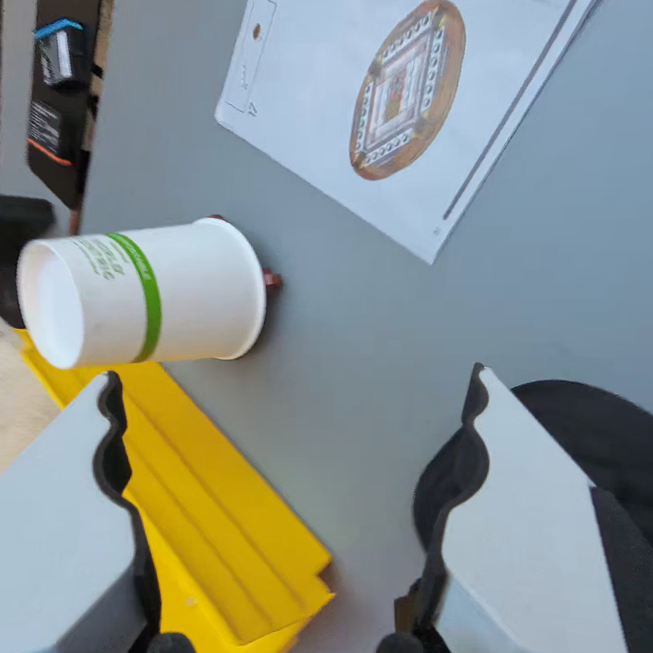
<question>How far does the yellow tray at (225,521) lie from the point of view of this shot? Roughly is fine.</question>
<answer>26 centimeters.</answer>
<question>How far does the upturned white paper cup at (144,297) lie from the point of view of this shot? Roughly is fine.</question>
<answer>22 centimeters.</answer>
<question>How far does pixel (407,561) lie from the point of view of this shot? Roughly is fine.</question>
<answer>25 centimeters.</answer>
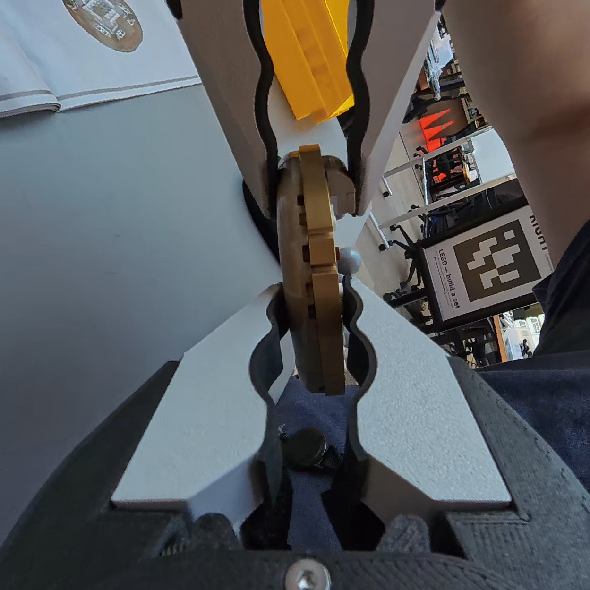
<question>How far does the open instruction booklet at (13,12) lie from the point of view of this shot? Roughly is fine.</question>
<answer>25 centimeters.</answer>
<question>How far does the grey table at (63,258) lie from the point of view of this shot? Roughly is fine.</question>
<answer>23 centimeters.</answer>
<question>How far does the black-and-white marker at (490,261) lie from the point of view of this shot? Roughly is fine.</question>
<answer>85 centimeters.</answer>
